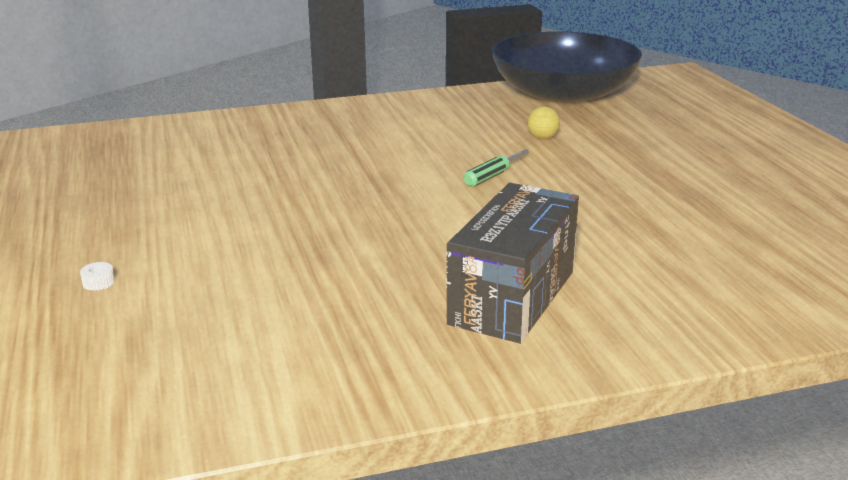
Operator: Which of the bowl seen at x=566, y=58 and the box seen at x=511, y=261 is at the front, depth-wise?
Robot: Out of the bowl seen at x=566, y=58 and the box seen at x=511, y=261, closest to the camera is the box.
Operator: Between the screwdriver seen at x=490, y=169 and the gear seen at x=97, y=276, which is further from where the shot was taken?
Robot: Of the gear seen at x=97, y=276 and the screwdriver seen at x=490, y=169, the one with the larger depth is the screwdriver.
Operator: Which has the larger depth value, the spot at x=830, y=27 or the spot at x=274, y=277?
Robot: Comparing how far the spot at x=830, y=27 and the spot at x=274, y=277 are from the camera, the farther is the spot at x=830, y=27.
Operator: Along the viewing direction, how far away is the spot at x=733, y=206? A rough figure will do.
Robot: From the lens, the spot at x=733, y=206 is about 0.96 m away.
